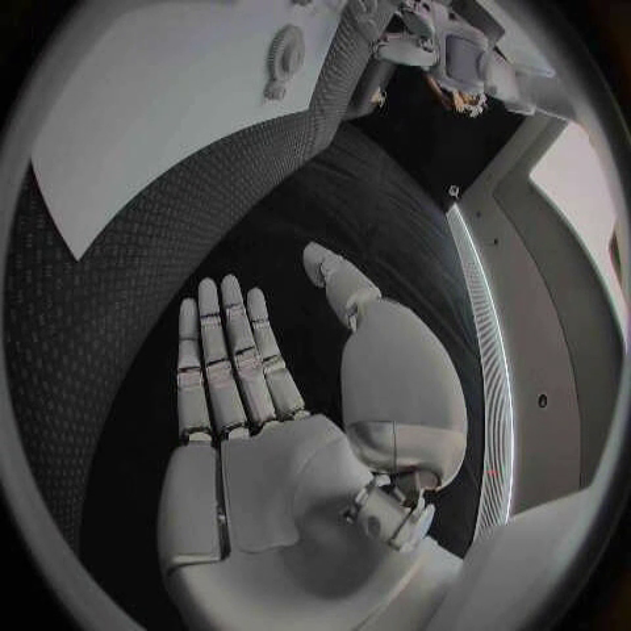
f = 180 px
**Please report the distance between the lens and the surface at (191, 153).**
11.7 centimetres

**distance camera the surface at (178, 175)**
11.8 centimetres

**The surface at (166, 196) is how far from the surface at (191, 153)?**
3.9 centimetres

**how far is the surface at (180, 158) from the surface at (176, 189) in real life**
2.6 centimetres

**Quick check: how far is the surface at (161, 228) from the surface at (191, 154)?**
6.3 centimetres

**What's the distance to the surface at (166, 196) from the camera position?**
11.7 centimetres

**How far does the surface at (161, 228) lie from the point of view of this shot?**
12.9 centimetres

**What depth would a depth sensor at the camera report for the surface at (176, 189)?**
12.6 centimetres

